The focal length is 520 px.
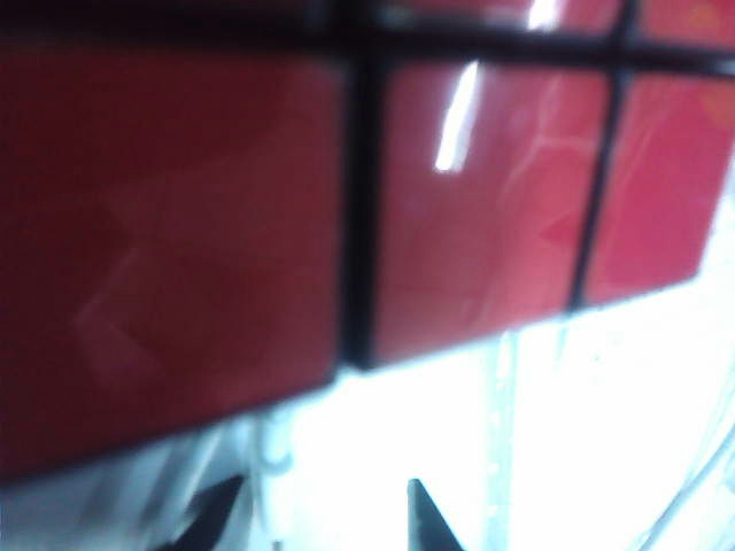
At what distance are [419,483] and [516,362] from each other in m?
0.045

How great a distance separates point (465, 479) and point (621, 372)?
5.4 cm

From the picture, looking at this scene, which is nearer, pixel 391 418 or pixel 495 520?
pixel 391 418

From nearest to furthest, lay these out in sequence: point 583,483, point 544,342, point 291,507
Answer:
point 291,507 → point 544,342 → point 583,483

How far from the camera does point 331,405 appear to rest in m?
0.103

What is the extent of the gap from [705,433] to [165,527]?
0.183 m

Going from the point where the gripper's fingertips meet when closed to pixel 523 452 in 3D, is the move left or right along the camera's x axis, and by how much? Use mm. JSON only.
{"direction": "right", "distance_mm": 48}

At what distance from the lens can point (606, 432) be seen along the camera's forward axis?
6.11 inches

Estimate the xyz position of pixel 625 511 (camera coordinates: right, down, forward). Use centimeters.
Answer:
(8.4, 8.0, 17.9)

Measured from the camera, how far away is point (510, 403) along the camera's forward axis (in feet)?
0.428

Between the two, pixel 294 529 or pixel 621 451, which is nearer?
pixel 294 529

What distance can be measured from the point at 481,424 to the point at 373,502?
32 mm

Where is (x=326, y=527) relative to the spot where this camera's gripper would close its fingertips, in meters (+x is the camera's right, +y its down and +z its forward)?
(-0.002, 0.017, 0.019)

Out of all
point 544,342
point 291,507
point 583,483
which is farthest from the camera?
point 583,483

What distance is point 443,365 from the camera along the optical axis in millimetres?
114

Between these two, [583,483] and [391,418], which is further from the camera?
[583,483]

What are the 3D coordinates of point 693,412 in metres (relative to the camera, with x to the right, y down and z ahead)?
(0.107, 0.046, 0.178)

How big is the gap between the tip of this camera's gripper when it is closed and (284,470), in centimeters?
1.2

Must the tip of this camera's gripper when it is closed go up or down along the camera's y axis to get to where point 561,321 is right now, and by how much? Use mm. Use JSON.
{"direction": "up", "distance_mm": 27}

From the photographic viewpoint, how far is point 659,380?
6.26 inches

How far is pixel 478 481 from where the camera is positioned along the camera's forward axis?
0.135m

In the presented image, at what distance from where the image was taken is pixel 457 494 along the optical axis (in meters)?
0.133

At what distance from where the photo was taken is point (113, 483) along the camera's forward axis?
0.084 meters

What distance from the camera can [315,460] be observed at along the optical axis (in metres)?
0.106

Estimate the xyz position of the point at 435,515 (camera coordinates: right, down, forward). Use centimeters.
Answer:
(0.9, 3.9, 8.5)

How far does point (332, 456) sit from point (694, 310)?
115 millimetres
